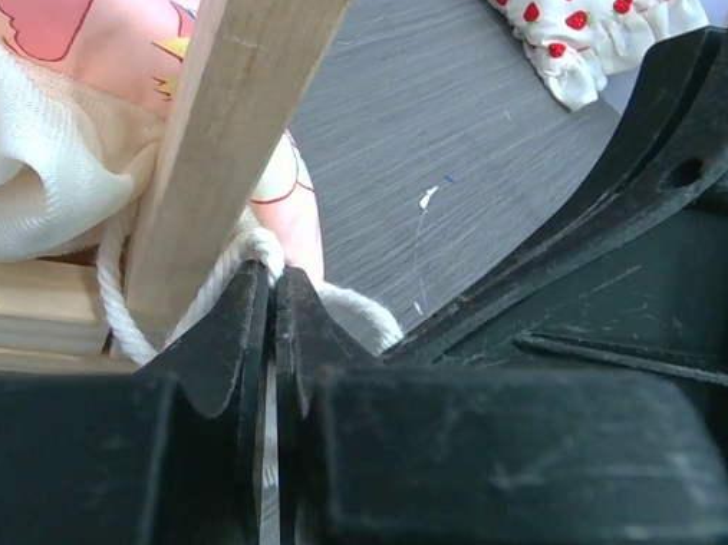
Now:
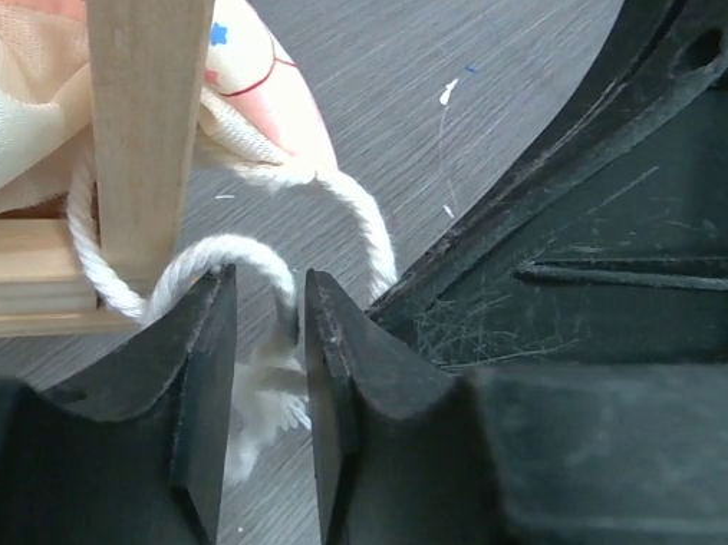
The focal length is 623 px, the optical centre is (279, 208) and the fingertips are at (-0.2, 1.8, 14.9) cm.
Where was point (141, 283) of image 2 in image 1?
[155, 336]
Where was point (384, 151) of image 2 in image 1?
[364, 244]
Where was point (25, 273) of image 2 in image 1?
[48, 311]
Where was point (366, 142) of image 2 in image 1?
[349, 233]
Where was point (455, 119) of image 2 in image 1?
[432, 223]
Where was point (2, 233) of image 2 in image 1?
[32, 272]
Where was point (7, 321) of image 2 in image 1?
[12, 355]
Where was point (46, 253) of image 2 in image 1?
[70, 296]
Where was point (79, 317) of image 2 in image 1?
[79, 360]
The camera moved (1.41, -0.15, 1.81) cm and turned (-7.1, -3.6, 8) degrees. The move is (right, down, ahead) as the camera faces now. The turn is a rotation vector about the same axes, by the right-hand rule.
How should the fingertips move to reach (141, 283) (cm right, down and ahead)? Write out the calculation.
Match in image 1: (155, 336)
Lens distortion: small
With the camera's turn undone = (155, 336) rotated by (7.1, 3.6, -8) degrees = (210, 269)
Disparity in x = 210 - 141 = 69 px
Pixels from centre = 210 - 279 = -69 px
Depth = (focal length * move right - pixels from centre * move ahead) / disparity = (623 * 1.41 - (-69) * 1.81) / 69 = (878.43 - (-124.89)) / 69 = 1003.32 / 69 = 14.5 cm
Right of the camera = (x - centre x) * depth / focal length = (141 - 279) * 14.5 / 623 = -3.2 cm
Down from the camera = (y - centre y) * depth / focal length = (283 - 208) * 14.5 / 623 = 1.7 cm
Offset = (right, down, depth) - fingertips = (-3.2, 1.7, 14.5) - (-0.2, 1.8, 14.9) = (-3.0, -0.1, -0.4) cm
Between the fingers? maybe
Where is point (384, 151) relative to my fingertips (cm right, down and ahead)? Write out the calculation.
Match in image 1: (364, 244)
Lens distortion: small
With the camera's turn undone = (364, 244) rotated by (7.1, 3.6, -8) degrees = (403, 152)
Disparity in x = 403 - 384 = 19 px
Pixels from centre = 403 - 279 = 124 px
Depth = (focal length * move right - pixels from centre * move ahead) / disparity = (623 * 1.41 - 124 * 1.81) / 19 = (878.43 - 224.44) / 19 = 653.99 / 19 = 34.4 cm
Right of the camera = (x - centre x) * depth / focal length = (384 - 279) * 34.4 / 623 = 5.8 cm
Down from the camera = (y - centre y) * depth / focal length = (151 - 208) * 34.4 / 623 = -3.1 cm
Offset = (right, down, depth) - fingertips = (5.8, -3.1, 34.4) - (-0.2, 1.8, 14.9) = (6.0, -4.9, 19.5) cm
Between the fingers? no
